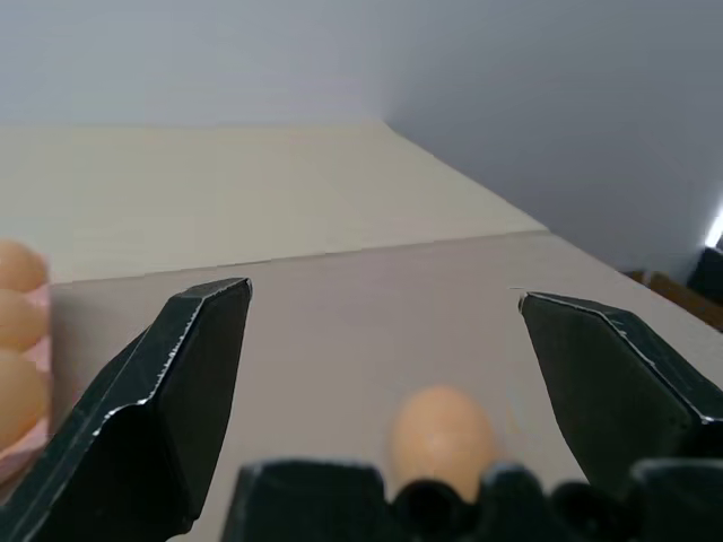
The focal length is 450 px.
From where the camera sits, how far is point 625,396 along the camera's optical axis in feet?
0.222

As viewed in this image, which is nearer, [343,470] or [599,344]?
[343,470]

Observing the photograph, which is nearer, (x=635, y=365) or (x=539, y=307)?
(x=635, y=365)

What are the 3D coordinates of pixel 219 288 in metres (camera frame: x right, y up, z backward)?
(-0.026, -0.003, -0.084)

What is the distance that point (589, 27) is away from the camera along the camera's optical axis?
0.780m

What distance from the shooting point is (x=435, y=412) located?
170 mm

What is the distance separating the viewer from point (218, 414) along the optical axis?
7.6 cm

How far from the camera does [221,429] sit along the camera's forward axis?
7.8 centimetres

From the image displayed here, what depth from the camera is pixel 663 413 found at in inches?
2.40

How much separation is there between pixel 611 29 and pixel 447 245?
2.282 ft

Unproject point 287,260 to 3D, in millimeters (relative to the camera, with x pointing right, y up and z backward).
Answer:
(-51, 8, -333)

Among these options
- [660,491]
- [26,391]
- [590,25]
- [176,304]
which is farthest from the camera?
[590,25]

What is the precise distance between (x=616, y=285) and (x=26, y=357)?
366 mm

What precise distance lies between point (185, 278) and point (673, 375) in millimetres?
283

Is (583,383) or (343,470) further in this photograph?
(583,383)

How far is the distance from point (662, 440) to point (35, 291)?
251 mm

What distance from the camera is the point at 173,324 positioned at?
6.8 cm

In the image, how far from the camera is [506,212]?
0.467 metres

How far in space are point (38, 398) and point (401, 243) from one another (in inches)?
10.83

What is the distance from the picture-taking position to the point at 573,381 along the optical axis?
3.20 inches

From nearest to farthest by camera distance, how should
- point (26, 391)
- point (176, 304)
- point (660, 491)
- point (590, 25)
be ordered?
point (660, 491), point (176, 304), point (26, 391), point (590, 25)

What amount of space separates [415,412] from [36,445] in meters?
0.134

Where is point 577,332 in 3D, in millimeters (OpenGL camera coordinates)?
(40, -11, -80)
